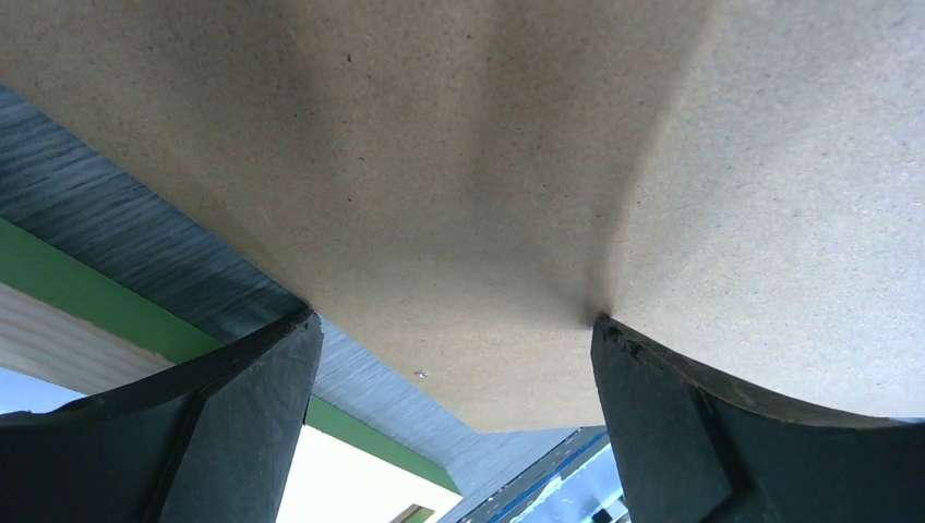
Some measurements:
Compared with the fingertips, the green frame strip at x=39, y=271 sits off to the side by 0.08m left.
